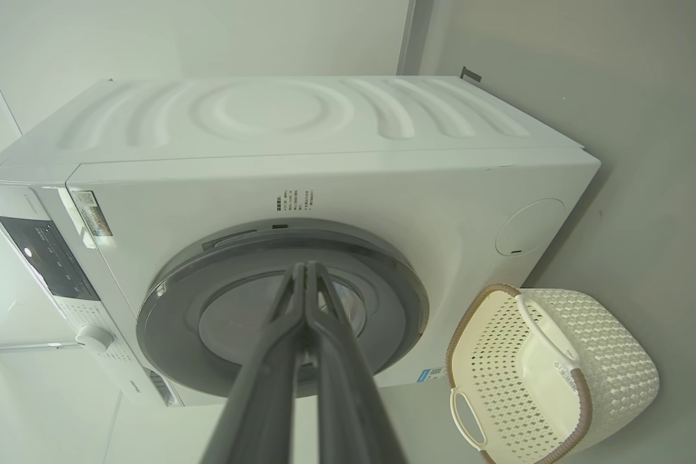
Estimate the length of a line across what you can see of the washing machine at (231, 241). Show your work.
Physical size ≈ 77.1 cm
Edges: (12, 247), (555, 233)
Size in the image = √((555 - 12)² + (247 - 233)²) = 543 px
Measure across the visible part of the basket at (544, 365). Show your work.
Physical size ≈ 31.9 cm
Edges: (462, 434), (608, 312)
Size in the image = √((608 - 462)² + (434 - 312)²) = 190 px
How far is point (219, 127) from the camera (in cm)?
47.7
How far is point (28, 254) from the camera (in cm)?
40.2
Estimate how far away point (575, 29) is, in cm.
48.0
